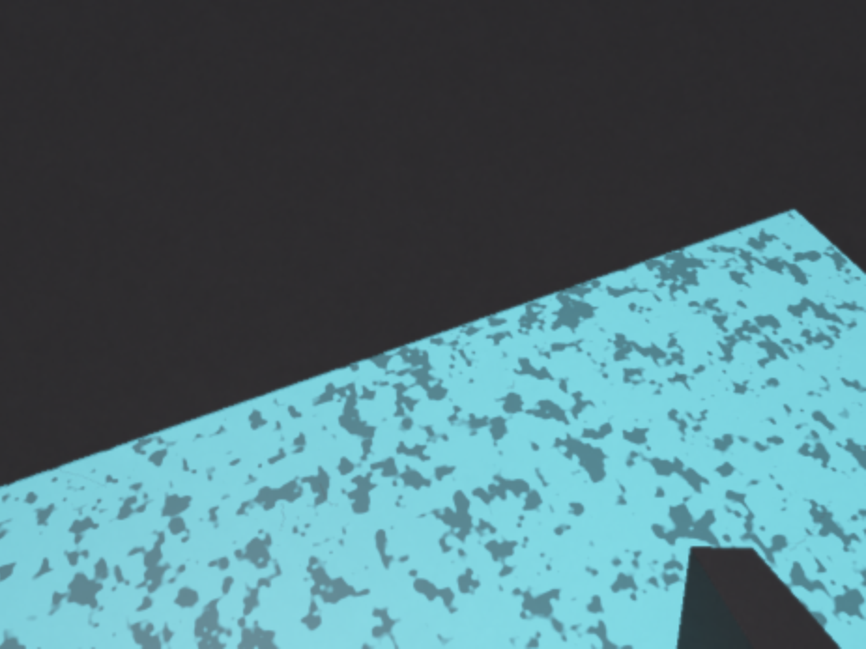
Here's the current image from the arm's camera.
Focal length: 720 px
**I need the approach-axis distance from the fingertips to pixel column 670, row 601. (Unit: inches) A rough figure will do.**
About 3 inches

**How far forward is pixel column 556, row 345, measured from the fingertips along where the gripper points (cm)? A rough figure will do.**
About 16 centimeters

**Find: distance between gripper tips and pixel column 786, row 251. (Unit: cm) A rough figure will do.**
About 26 centimeters

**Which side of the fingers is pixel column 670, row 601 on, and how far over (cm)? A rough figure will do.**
9 centimeters to the right

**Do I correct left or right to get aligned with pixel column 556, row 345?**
Right

